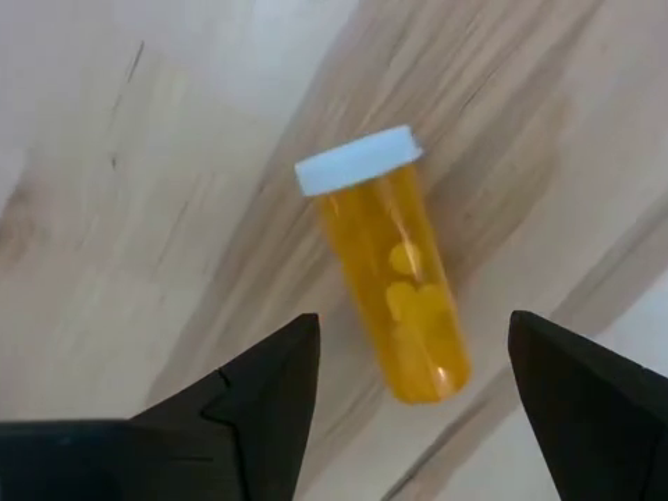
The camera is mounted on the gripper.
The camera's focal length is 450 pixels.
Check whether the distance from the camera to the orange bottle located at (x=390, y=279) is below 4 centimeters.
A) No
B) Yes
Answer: A) No
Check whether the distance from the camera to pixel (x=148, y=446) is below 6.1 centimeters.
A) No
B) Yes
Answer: B) Yes
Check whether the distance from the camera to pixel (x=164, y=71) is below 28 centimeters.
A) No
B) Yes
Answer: B) Yes
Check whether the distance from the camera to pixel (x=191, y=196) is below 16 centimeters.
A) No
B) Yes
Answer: B) Yes
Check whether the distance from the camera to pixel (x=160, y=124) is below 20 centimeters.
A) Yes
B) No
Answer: A) Yes
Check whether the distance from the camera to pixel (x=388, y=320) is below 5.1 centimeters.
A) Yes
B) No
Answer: B) No
